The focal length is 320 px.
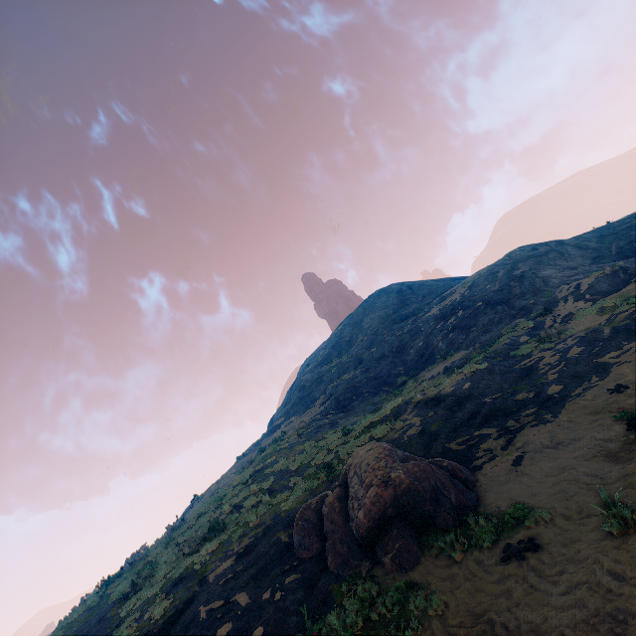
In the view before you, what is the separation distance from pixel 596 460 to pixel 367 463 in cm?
580

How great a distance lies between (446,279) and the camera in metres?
45.3

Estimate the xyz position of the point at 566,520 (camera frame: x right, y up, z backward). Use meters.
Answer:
(4.94, -4.02, -6.32)

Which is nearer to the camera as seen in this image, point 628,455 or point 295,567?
point 628,455

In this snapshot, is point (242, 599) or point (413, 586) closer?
point (413, 586)

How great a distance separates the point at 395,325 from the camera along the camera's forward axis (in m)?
37.2

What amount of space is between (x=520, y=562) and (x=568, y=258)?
30.1m

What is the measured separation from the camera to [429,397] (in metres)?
15.7

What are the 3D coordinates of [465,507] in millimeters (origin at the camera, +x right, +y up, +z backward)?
(3865, -4958, -8328)

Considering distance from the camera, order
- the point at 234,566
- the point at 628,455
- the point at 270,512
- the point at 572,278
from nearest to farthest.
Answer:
1. the point at 628,455
2. the point at 234,566
3. the point at 270,512
4. the point at 572,278

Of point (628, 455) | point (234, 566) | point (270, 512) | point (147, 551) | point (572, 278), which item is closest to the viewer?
point (628, 455)

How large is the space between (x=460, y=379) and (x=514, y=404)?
367 centimetres

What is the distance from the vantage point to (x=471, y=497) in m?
8.61

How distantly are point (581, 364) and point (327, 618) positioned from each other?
1253 cm

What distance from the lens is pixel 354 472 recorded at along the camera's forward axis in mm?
10531

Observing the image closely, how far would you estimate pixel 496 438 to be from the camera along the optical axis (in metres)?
10.9

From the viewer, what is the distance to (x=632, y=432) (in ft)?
24.5

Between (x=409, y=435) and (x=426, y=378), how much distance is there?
9.71 m

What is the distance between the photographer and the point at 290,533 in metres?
11.2

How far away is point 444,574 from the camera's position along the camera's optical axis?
6.96 meters

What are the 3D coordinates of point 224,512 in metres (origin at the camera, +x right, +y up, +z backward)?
(-4.78, -9.90, -16.20)

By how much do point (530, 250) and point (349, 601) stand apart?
33.2m

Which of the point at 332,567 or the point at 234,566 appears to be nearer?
the point at 332,567
